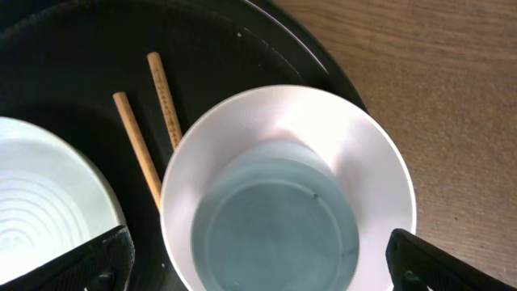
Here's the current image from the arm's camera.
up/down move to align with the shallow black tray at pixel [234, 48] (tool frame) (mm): 57 up
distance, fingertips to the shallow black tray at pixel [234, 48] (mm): 130
